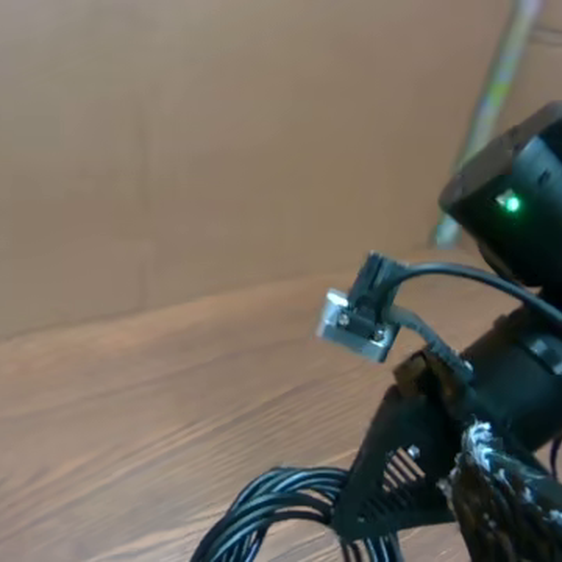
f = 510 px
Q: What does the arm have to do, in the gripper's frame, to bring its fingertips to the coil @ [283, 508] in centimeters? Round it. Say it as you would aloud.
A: Four centimetres to the right, then sixteen centimetres down, then twelve centimetres forward.
